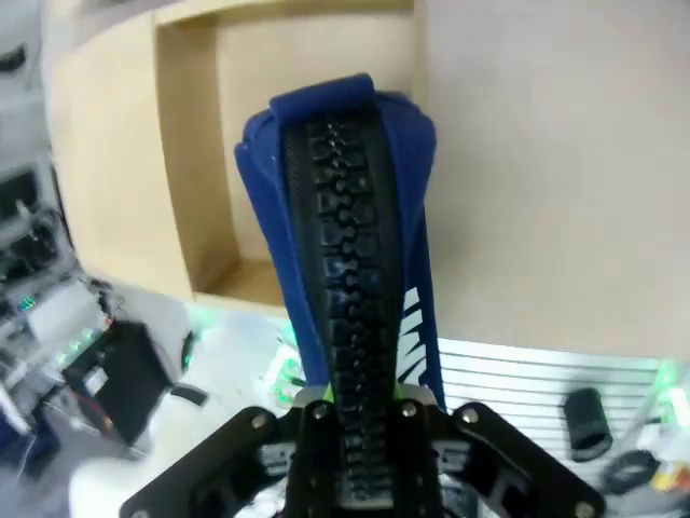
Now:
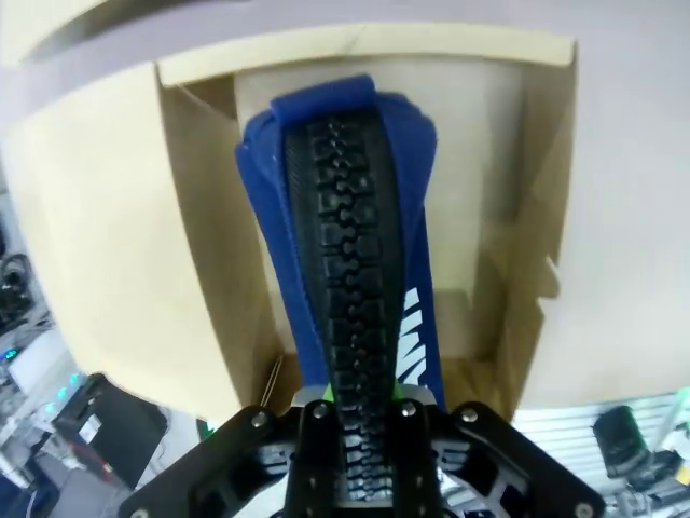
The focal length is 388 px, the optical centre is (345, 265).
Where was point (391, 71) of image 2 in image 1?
[326, 27]
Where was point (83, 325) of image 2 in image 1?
[88, 219]
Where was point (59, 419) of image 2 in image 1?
[69, 370]
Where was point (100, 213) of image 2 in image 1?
[111, 120]
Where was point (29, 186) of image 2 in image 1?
[64, 107]
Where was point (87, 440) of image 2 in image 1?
[93, 393]
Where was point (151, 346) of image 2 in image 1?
[133, 228]
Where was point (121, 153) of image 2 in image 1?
[128, 76]
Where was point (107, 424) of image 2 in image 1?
[113, 378]
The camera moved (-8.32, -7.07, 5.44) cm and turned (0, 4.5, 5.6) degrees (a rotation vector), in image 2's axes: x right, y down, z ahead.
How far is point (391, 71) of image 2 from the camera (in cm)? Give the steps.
Same point in image 1: (326, 27)
Lens distortion: too large to triangulate
Depth by eye ≈ 21.4 cm
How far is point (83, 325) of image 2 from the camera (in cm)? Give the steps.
Same point in image 1: (88, 219)
Lens distortion: too large to triangulate
Depth by eye ≈ 27.3 cm
